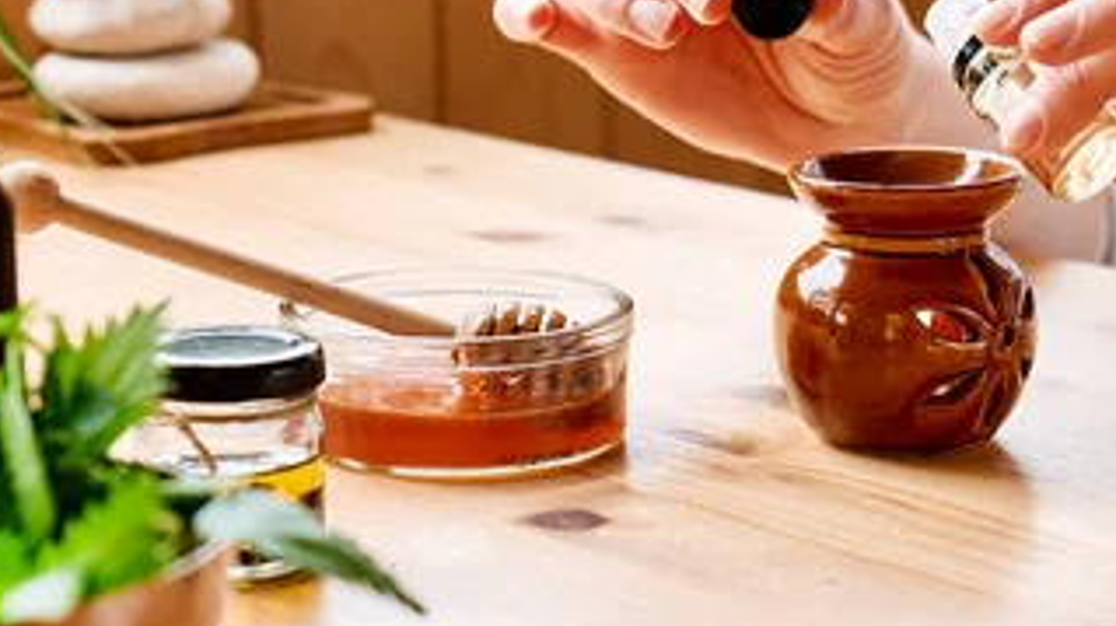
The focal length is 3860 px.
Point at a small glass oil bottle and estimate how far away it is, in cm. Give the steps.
Position in the image: (239, 421)
Edges: (215, 326), (281, 578)
Span in pixels = √((281 - 215)² + (578 - 326)²) = 260 px
Real span ≈ 5.9 cm
Distance = focal length × real span / span in pixels = 3860 × 5.9 / 260 = 87.6 cm
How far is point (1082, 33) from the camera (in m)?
0.926
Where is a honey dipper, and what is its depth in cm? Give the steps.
Position in the image: (257, 274)
Edges: (5, 190), (551, 351)
Span in pixels = √((551 - 5)² + (351 - 190)²) = 569 px
Real span ≈ 14.0 cm
Distance = focal length × real span / span in pixels = 3860 × 14.0 / 569 = 95.0 cm
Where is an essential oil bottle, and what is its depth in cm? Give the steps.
Position in the image: (1012, 89)
Edges: (932, 8), (1110, 183)
Span in pixels = √((1110 - 932)² + (183 - 8)²) = 250 px
Real span ≈ 6.3 cm
Distance = focal length × real span / span in pixels = 3860 × 6.3 / 250 = 97.3 cm
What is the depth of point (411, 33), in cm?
174.9
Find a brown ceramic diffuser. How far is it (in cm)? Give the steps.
Position in the image: (904, 302)
Edges: (900, 449), (911, 148)
Span in pixels = √((911 - 900)² + (449 - 148)²) = 301 px
Real span ≈ 7.5 cm
Distance = focal length × real span / span in pixels = 3860 × 7.5 / 301 = 96.2 cm
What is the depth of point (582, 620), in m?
0.854
